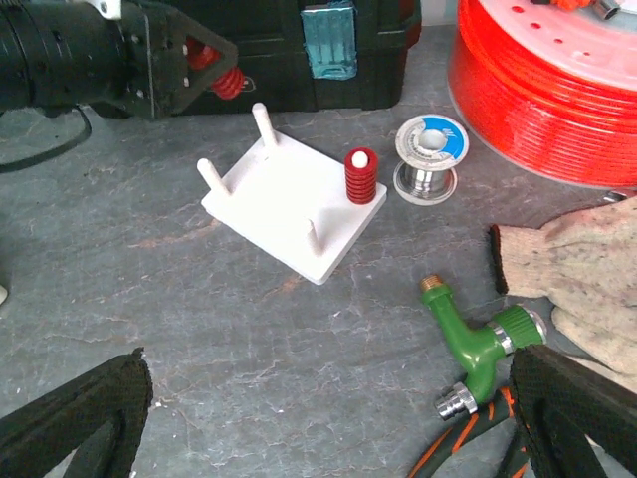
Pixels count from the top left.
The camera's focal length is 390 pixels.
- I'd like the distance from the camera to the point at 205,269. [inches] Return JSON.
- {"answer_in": 15.3}
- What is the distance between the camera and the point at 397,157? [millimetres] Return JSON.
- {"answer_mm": 421}
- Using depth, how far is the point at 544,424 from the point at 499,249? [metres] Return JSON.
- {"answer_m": 0.289}
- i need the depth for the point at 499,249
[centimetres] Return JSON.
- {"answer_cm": 34.4}
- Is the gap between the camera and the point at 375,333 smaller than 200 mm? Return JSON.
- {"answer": false}
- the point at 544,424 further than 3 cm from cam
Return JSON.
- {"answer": true}
